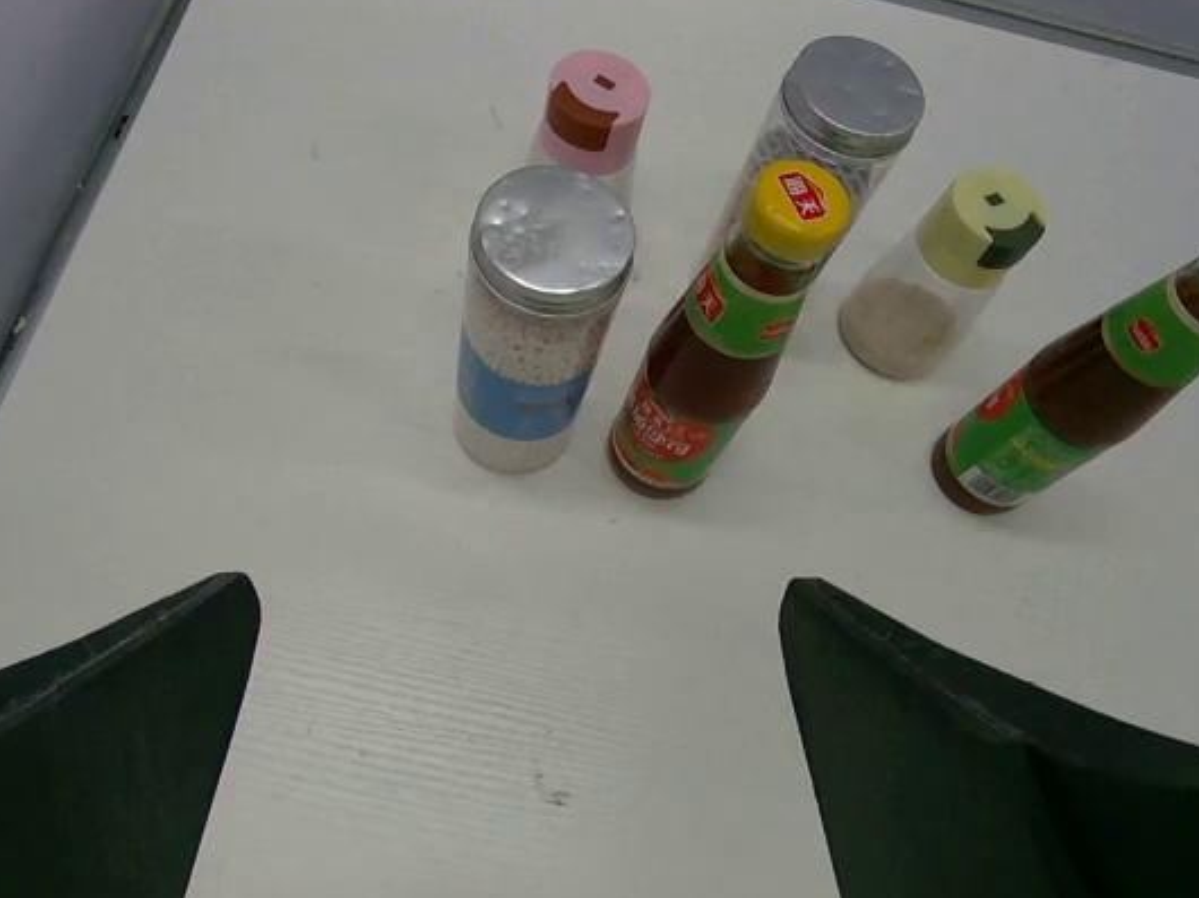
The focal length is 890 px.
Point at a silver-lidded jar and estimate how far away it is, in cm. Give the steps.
Location: (553, 234)
Opposite edges: (465, 313), (607, 326)
Apparent span = √((607 - 465)² + (326 - 313)²) = 143 px
Actual span ≈ 5.2 cm
Distance from the camera = focal length · actual span / apparent span = 890 · 5.2 / 143 = 32.4 cm
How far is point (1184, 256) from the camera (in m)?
0.540
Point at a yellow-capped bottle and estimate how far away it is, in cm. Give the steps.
Location: (1091, 387)
Opposite edges: (1092, 319), (1152, 412)
Apparent span = √((1152 - 1092)² + (412 - 319)²) = 111 px
Actual span ≈ 4.4 cm
Distance from the camera = focal length · actual span / apparent span = 890 · 4.4 / 111 = 35.3 cm
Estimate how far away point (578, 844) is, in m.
0.363
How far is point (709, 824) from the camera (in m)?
0.373
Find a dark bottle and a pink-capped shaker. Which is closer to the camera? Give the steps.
Dark bottle: pixel (720, 342), depth ≈ 31.5 cm
Pink-capped shaker: pixel (598, 98), depth ≈ 38.4 cm
Compare the depths: 31.5 < 38.4
Answer: dark bottle
